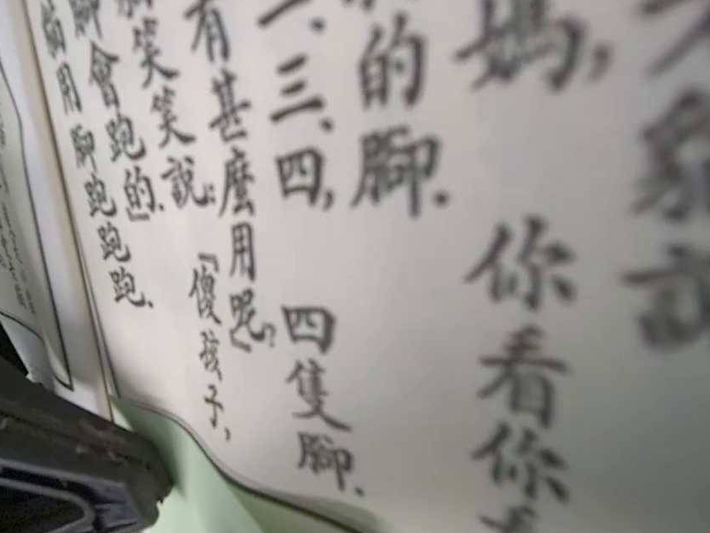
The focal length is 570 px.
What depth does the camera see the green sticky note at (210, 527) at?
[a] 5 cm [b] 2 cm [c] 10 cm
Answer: c
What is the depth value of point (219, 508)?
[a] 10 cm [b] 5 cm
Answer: a
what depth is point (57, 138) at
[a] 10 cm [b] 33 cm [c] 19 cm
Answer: a
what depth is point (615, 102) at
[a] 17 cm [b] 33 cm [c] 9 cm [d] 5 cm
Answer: d
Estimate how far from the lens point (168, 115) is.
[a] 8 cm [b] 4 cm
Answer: a
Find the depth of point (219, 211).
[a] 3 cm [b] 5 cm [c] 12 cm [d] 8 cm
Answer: d
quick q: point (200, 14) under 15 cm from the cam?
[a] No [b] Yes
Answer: b
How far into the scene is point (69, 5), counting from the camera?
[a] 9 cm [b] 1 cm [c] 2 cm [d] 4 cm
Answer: a
